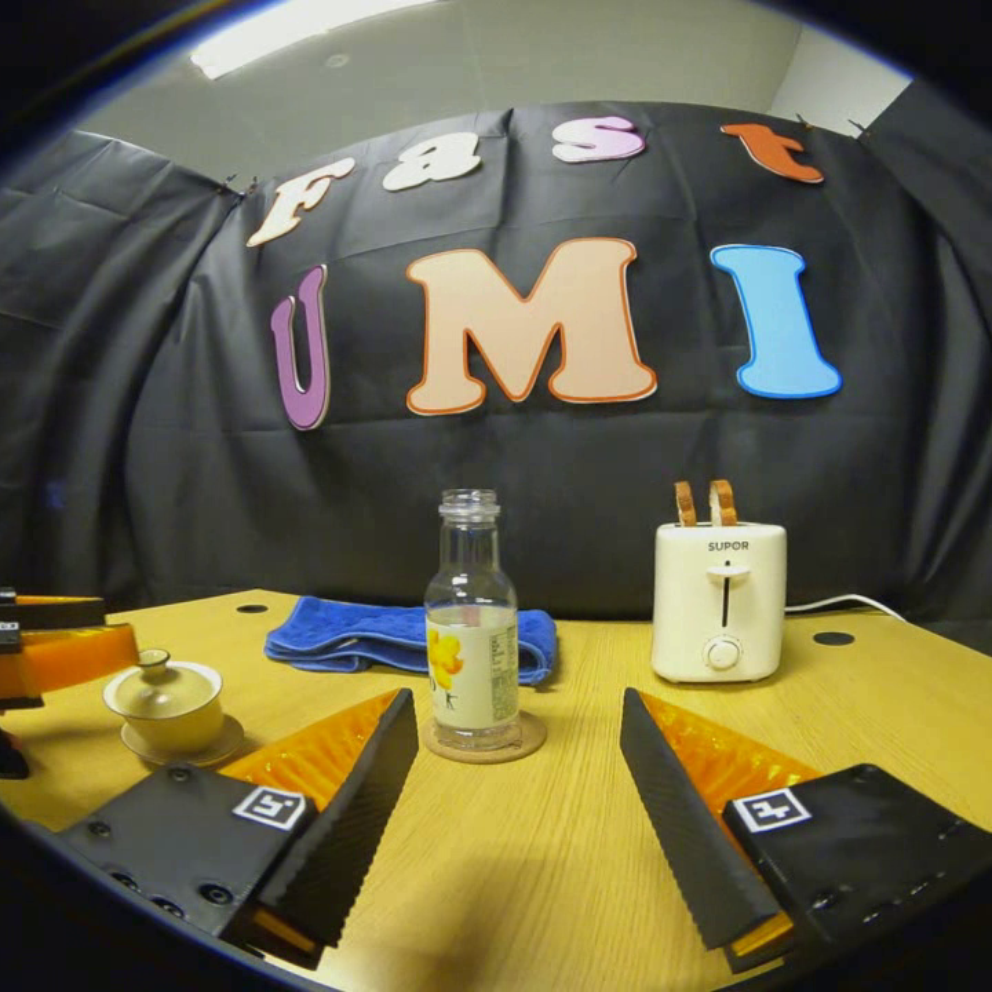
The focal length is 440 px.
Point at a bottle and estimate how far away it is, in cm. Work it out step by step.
Position in the image: (470, 594)
Edges: (427, 621), (516, 618)
Size in pixels = sqrt((516 - 427)^2 + (621 - 618)^2) = 89 px
True size ≈ 5.6 cm
Distance = focal length * true size / size in pixels = 440 * 5.6 / 89 = 27.7 cm
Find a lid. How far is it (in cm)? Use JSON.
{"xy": [182, 684], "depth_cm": 20.0}
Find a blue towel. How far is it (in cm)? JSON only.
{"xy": [336, 635], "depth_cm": 40.0}
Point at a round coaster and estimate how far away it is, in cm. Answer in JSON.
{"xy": [532, 741], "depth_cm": 27.4}
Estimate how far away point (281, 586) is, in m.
0.748
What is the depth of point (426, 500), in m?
0.658
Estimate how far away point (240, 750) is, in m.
0.207
